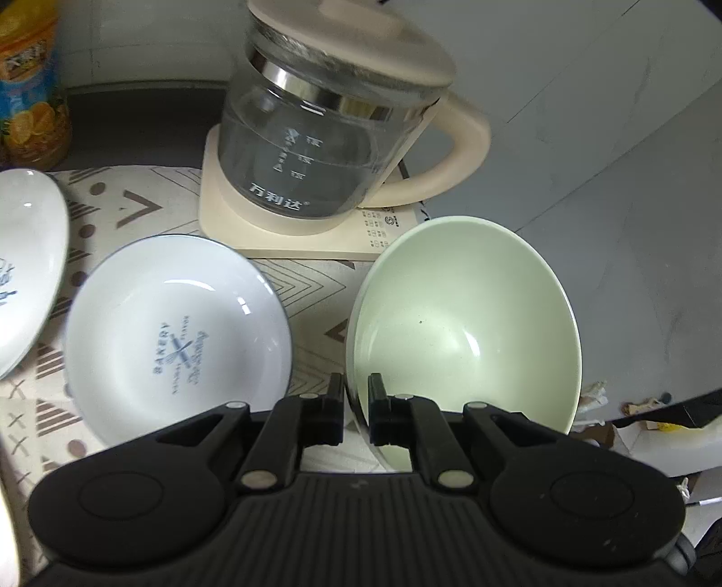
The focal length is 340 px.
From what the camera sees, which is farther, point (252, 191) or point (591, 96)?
point (591, 96)

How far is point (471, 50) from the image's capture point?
30.5 centimetres

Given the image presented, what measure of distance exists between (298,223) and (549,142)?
20.28 inches

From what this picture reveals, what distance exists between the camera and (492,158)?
20.79 inches

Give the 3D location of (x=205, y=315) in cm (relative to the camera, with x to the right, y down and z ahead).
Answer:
(-12.0, 1.2, 24.3)

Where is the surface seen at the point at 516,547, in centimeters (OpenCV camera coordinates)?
(2.6, 4.0, 3.9)

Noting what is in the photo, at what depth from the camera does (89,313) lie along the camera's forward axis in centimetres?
18.4

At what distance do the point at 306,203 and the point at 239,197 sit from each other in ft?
0.185

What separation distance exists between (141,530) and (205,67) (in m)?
0.386

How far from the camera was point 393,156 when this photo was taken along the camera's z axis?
0.231m

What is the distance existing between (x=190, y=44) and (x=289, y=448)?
365mm

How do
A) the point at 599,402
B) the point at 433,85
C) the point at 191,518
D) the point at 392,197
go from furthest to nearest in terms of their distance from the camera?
the point at 599,402, the point at 392,197, the point at 433,85, the point at 191,518

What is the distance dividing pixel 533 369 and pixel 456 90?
36.9 centimetres

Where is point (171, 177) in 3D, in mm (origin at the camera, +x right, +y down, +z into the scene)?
(-178, -117, 268)

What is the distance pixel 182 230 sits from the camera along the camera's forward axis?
0.259m

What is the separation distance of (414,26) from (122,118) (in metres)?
0.296

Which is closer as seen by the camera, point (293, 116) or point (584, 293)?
point (293, 116)

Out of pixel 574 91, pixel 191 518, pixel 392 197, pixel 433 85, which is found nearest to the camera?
pixel 191 518

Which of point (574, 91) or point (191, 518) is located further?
point (574, 91)

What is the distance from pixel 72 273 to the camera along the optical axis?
0.667 ft

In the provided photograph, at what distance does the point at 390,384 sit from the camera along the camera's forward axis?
192 mm

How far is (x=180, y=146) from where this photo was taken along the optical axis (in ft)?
0.920

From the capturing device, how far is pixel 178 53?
23.5 centimetres
